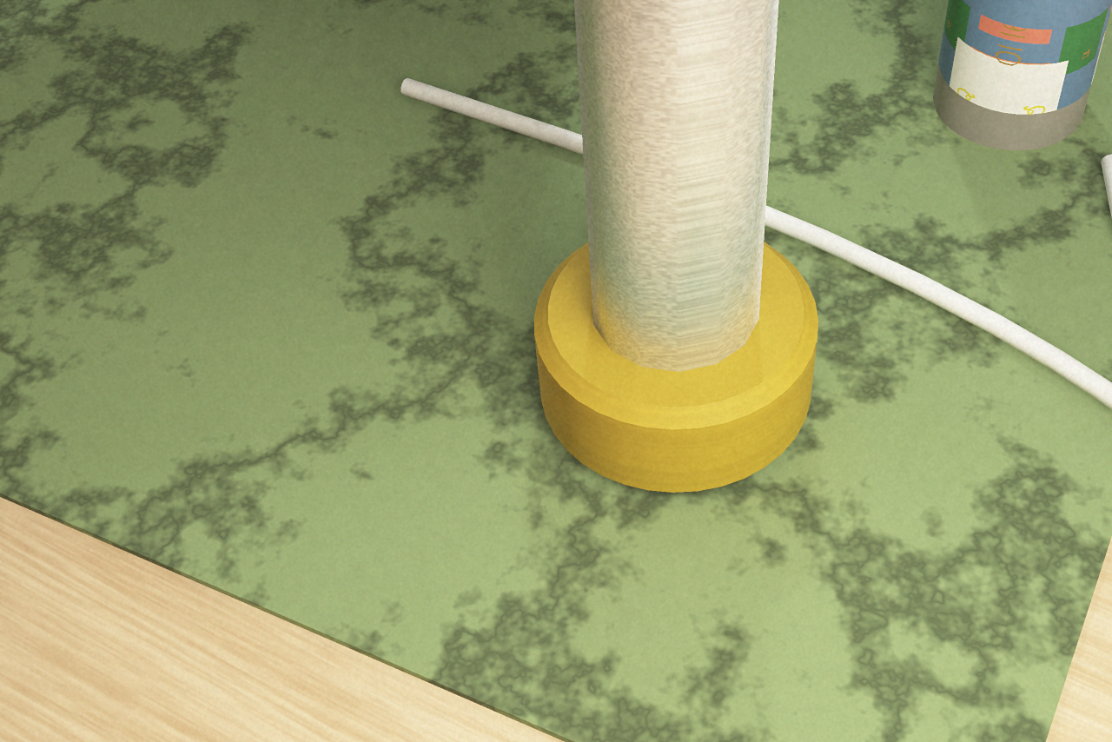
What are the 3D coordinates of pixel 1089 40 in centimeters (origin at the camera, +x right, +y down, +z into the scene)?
(16.2, -10.0, 46.1)

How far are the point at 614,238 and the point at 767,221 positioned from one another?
0.386 feet

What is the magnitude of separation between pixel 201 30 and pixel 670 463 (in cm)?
27.1

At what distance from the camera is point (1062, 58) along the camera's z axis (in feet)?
1.514

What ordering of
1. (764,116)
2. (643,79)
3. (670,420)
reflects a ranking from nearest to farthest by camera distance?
(643,79) < (764,116) < (670,420)

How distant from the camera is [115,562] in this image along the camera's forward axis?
40.8 cm

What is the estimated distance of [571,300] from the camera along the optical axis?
40.9 centimetres

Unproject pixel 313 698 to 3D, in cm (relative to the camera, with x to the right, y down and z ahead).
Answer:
(-6.0, 8.1, 37.8)

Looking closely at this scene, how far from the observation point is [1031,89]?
0.470 m

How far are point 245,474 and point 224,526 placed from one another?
0.018 m

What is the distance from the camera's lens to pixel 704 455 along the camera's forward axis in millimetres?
393

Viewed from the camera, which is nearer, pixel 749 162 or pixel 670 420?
pixel 749 162

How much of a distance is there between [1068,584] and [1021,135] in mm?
164

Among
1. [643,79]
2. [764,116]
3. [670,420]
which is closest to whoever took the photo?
[643,79]

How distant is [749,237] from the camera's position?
0.365m

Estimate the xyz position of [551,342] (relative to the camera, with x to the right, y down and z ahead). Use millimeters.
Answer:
(-1, -7, 401)

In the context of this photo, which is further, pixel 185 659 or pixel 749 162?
pixel 185 659

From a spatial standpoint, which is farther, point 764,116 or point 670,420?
point 670,420

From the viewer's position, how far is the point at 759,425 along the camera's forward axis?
392 millimetres

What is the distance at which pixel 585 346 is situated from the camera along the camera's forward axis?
39.8 cm

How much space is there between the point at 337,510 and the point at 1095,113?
279 mm

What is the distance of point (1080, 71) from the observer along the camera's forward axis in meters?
0.470

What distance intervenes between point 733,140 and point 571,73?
20.0 centimetres
